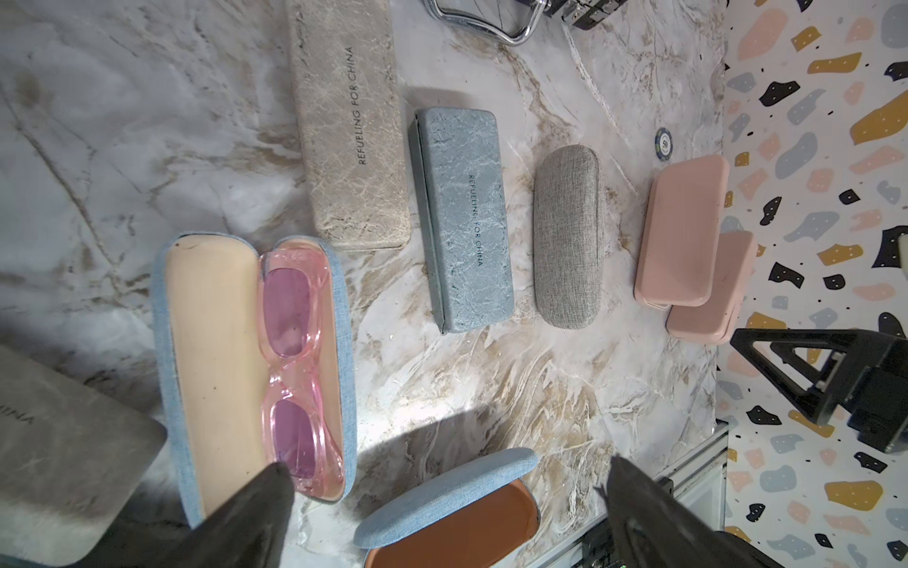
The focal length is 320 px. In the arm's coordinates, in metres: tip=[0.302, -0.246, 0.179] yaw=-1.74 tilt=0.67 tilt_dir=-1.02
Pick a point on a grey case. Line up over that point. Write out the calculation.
Grey case: at (455, 152)
Spot straight below the gripper: (351, 376)
Error right in the picture ≈ 0.081 m
Error up in the picture ≈ 0.143 m
Picture right, in the arm's axes = (cos(yaw), sin(yaw)) = (cos(-1.74), sin(-1.74)) = (-0.168, -0.986)
Picture up, in the arm's axes = (-sin(yaw), cos(yaw)) = (0.986, -0.168)
Move = error right × picture right + error up × picture up = 0.081 × (-0.168, -0.986) + 0.143 × (0.986, -0.168) = (0.127, -0.104) m
Goal = tip + move = (0.302, -0.246) + (0.127, -0.104) = (0.429, -0.350) m
Length of the move = √(0.127² + (-0.104)²) = 0.164 m
Already lined up (within 0.02 m)? 0.164 ≥ 0.02, so no
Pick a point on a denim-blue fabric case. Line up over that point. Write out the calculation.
Denim-blue fabric case: at (461, 486)
Spot straight below the gripper: (351, 376)
Error right in the picture ≈ 0.081 m
Error up in the picture ≈ -0.091 m
Picture right, in the arm's axes = (cos(yaw), sin(yaw)) = (cos(-1.74), sin(-1.74)) = (-0.168, -0.986)
Picture up, in the arm's axes = (-sin(yaw), cos(yaw)) = (0.986, -0.168)
Move = error right × picture right + error up × picture up = 0.081 × (-0.168, -0.986) + (-0.091) × (0.986, -0.168) = (-0.103, -0.065) m
Goal = tip + move = (0.302, -0.246) + (-0.103, -0.065) = (0.199, -0.311) m
Length of the move = √((-0.103)² + (-0.065)²) = 0.122 m
Already lined up (within 0.02 m)? 0.122 ≥ 0.02, so no
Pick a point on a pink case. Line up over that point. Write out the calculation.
Pink case: at (676, 263)
Spot straight below the gripper: (351, 376)
Error right in the picture ≈ 0.365 m
Error up in the picture ≈ 0.072 m
Picture right, in the arm's axes = (cos(yaw), sin(yaw)) = (cos(-1.74), sin(-1.74)) = (-0.168, -0.986)
Picture up, in the arm's axes = (-sin(yaw), cos(yaw)) = (0.986, -0.168)
Move = error right × picture right + error up × picture up = 0.365 × (-0.168, -0.986) + 0.072 × (0.986, -0.168) = (0.010, -0.372) m
Goal = tip + move = (0.302, -0.246) + (0.010, -0.372) = (0.312, -0.618) m
Length of the move = √(0.010² + (-0.372)²) = 0.372 m
Already lined up (within 0.02 m)? 0.372 ≥ 0.02, so no
